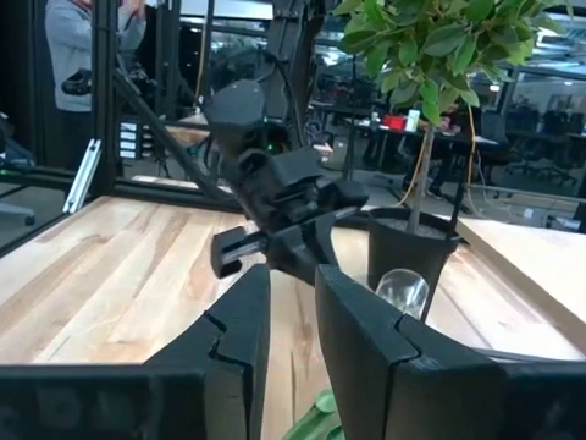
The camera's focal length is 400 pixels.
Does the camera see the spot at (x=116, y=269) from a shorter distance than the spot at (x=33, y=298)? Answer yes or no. No
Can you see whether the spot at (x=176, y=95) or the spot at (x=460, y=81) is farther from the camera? The spot at (x=176, y=95)
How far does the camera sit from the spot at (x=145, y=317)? ~406 mm
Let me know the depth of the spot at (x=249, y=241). ~385 mm
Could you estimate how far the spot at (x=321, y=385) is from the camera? ~357 mm
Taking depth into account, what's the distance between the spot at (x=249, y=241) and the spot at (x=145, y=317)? ~140 mm
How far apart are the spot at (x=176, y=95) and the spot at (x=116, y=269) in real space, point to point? ~1674 mm
